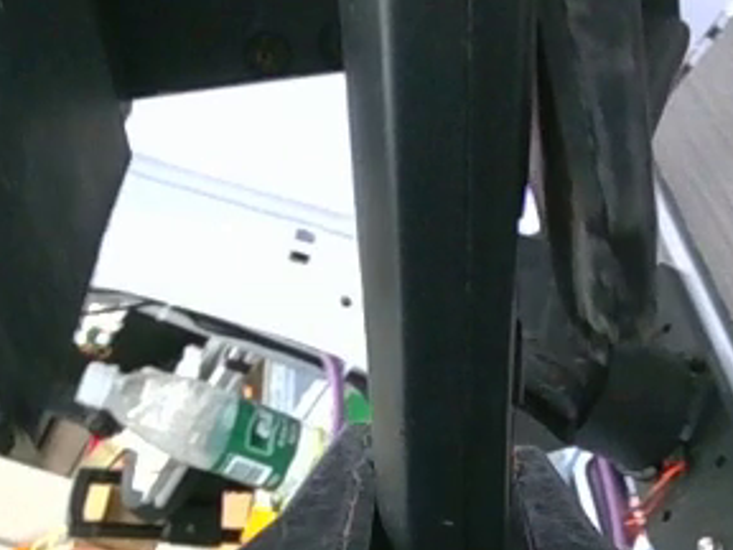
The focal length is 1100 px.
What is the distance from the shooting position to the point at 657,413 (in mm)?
505

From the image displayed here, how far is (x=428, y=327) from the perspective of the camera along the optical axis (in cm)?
8.5

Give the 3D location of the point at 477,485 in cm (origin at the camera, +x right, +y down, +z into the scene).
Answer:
(1.0, 1.8, 9.3)

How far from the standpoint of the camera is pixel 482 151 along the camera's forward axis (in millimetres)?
76

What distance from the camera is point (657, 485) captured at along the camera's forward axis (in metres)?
0.518

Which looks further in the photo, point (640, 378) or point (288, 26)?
point (640, 378)

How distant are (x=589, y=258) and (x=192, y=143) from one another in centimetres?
45.1

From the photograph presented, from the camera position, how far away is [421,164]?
0.077 m

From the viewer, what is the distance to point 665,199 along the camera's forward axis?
2.100 ft

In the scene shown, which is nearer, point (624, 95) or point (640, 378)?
point (624, 95)

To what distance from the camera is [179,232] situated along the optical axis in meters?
0.489

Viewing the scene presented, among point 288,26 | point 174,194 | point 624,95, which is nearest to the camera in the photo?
point 624,95

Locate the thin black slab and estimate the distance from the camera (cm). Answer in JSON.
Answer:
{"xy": [418, 95], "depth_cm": 7.3}

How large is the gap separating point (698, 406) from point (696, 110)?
21.5 centimetres

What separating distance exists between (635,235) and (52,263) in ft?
0.161

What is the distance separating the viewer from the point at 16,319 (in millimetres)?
85

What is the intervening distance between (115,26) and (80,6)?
1.17 inches

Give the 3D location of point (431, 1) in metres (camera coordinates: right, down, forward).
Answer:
(0.004, -0.017, 0.070)
